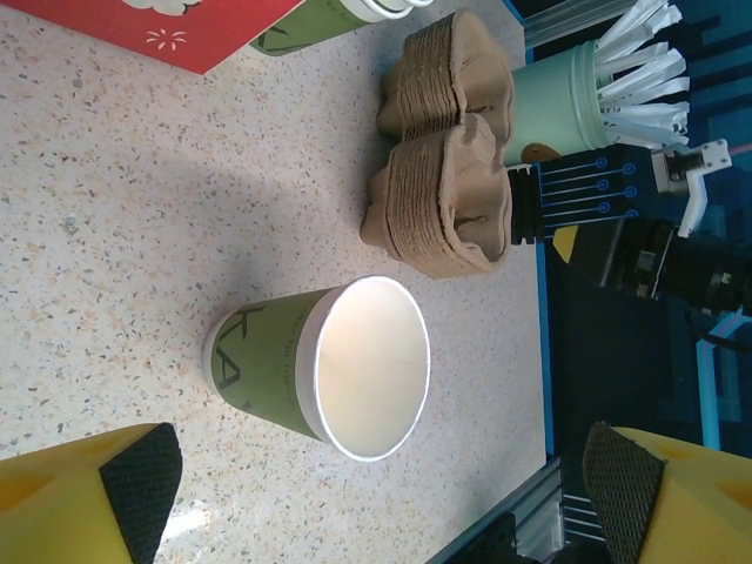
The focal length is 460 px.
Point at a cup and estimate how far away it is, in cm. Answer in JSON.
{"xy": [277, 361], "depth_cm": 20.8}
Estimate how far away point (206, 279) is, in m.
0.272
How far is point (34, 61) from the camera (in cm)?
21.0
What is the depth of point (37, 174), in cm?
20.8
